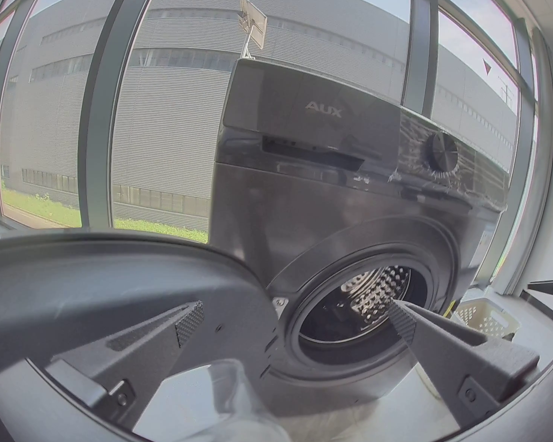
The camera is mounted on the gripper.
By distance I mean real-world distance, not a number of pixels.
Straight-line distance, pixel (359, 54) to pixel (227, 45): 0.621 m.
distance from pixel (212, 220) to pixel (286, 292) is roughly 0.148 m
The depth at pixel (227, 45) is 0.660 m.
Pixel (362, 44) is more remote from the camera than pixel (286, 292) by 0.384 m.
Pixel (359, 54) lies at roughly 0.685 m from the camera.
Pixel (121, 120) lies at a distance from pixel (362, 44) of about 1.220 m.
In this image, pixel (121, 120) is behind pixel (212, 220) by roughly 0.489 m.
